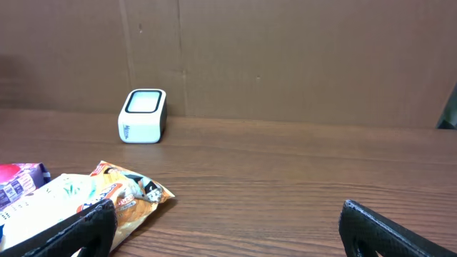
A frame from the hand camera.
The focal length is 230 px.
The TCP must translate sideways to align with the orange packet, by 13 cm left.
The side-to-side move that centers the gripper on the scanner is 18 cm left.
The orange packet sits 28 cm from the camera.
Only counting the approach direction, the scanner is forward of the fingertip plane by 39 cm.
